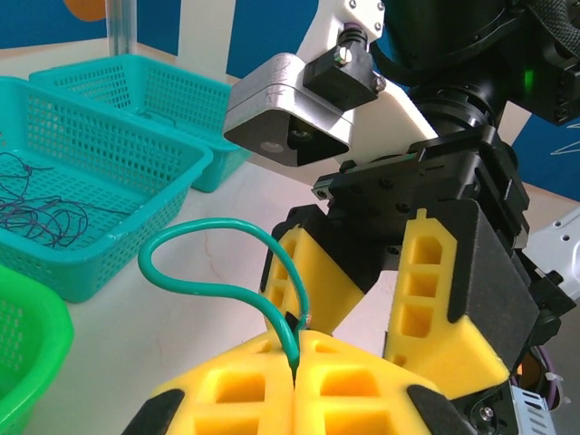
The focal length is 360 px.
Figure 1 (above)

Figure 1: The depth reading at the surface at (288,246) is 6.9 inches.
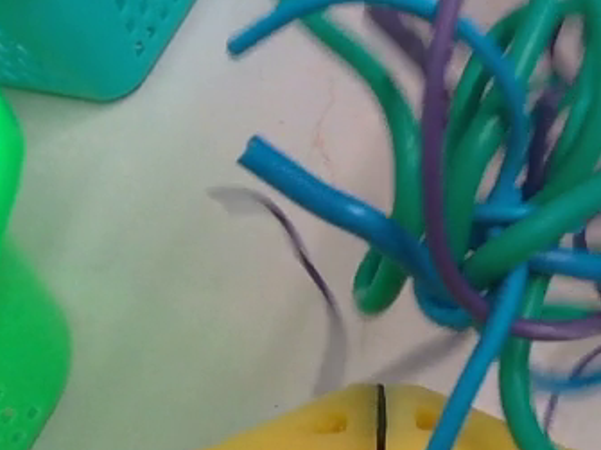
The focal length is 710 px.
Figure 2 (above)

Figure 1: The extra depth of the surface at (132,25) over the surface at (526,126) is 5.2 inches.
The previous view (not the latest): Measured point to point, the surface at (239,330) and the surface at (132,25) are 26.0 inches apart.
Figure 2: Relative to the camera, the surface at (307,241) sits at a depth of 9.5 inches.
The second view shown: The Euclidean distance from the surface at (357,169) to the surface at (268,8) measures 4.0 inches.
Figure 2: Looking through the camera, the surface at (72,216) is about 10.9 inches away.
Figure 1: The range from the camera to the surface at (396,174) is 5.7 inches.
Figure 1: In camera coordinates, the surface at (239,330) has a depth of 15.3 inches.
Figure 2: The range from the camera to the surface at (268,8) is 12.1 inches.
